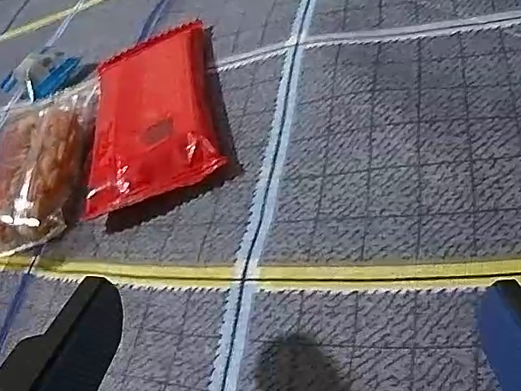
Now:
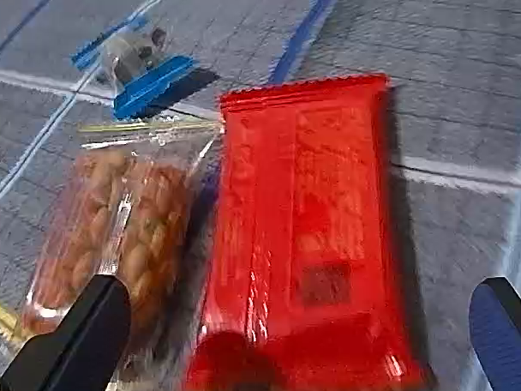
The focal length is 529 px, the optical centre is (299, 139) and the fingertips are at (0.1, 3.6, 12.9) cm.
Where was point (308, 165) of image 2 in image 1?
[148, 81]
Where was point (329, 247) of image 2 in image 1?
[161, 114]
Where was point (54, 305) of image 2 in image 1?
out of view
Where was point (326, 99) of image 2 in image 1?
[160, 44]
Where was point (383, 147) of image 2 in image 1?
[199, 58]
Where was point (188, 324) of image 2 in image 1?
[86, 194]
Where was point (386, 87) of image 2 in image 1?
[202, 27]
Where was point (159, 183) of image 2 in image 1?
[60, 118]
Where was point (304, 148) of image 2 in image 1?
[146, 74]
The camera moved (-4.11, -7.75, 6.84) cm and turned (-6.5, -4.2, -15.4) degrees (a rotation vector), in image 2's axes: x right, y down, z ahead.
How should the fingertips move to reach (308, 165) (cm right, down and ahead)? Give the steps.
Same point in image 1: (148, 81)
Lens distortion: small
Corrected for the turn = (148, 81) rotated by (6.5, 4.2, 15.4) degrees = (215, -12)
Disparity in y = -12 - 165 = -177 px
Pixels from centre = -12 - 139 = -151 px
Depth = (focal length * move down - pixels from centre * move ahead) / disparity = (529 * (-7.75) - (-151) * 6.84) / (-177) = (-4099.75 - (-1032.84)) / (-177) = -3066.91 / (-177) = 17.3 cm
Right of the camera = (x - centre x) * depth / focal length = (308 - 299) * 17.3 / 529 = 0.3 cm
Down from the camera = (y - centre y) * depth / focal length = (165 - 139) * 17.3 / 529 = 0.9 cm
Offset = (right, down, depth) - fingertips = (0.3, 0.9, 17.3) - (0.1, 3.6, 12.9) = (0.2, -2.7, 4.4) cm
Between the fingers? no
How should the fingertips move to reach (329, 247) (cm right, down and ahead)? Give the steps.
Same point in image 1: (161, 114)
Lens distortion: small
Corrected for the turn = (161, 114) rotated by (6.5, 4.2, 15.4) degrees = (219, 24)
Disparity in y = 24 - 247 = -223 px
Pixels from centre = 24 - 139 = -115 px
Depth = (focal length * move down - pixels from centre * move ahead) / disparity = (529 * (-7.75) - (-115) * 6.84) / (-223) = (-4099.75 - (-786.6)) / (-223) = -3313.15 / (-223) = 14.9 cm
Right of the camera = (x - centre x) * depth / focal length = (329 - 299) * 14.9 / 529 = 0.8 cm
Down from the camera = (y - centre y) * depth / focal length = (247 - 139) * 14.9 / 529 = 3.0 cm
Offset = (right, down, depth) - fingertips = (0.8, 3.0, 14.9) - (0.1, 3.6, 12.9) = (0.7, -0.6, 2.0) cm
Between the fingers? no
